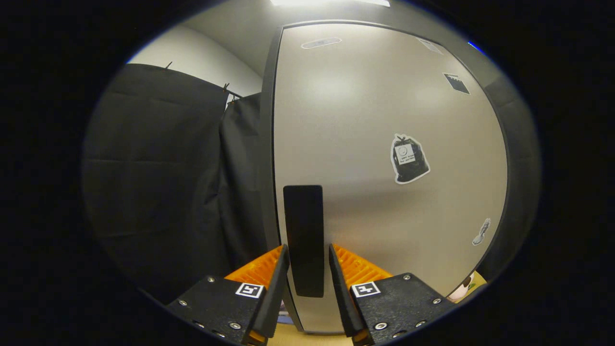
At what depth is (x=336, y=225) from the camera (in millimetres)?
146

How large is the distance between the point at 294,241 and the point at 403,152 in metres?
0.150

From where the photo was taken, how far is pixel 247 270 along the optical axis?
0.274 ft

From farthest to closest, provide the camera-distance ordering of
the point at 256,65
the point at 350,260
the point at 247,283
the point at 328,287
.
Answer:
the point at 256,65 → the point at 328,287 → the point at 350,260 → the point at 247,283

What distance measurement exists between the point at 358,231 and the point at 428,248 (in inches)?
3.94

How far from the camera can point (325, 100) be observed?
0.161 m

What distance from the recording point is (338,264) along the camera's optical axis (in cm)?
9.5

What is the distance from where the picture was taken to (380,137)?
0.484ft

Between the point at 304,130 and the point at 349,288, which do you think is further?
the point at 304,130

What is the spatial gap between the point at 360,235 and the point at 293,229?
2.72 inches

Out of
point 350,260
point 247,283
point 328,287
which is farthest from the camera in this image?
point 328,287

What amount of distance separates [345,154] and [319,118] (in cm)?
5.5

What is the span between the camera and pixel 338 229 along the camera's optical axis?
14.6 cm

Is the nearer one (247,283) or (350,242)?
(247,283)

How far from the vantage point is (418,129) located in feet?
0.428

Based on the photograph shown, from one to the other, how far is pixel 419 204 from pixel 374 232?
0.201 ft

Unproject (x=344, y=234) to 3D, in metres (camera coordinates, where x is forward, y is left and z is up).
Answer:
(0.144, -0.037, -0.068)

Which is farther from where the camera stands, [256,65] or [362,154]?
[256,65]

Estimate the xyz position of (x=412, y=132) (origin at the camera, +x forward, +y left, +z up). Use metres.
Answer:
(0.134, -0.113, 0.055)

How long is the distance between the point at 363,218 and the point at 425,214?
0.075 meters

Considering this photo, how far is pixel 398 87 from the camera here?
0.133 meters

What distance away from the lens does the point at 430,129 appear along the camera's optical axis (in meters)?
0.128

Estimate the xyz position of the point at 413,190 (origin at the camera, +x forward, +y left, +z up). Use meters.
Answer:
(0.134, -0.112, -0.017)
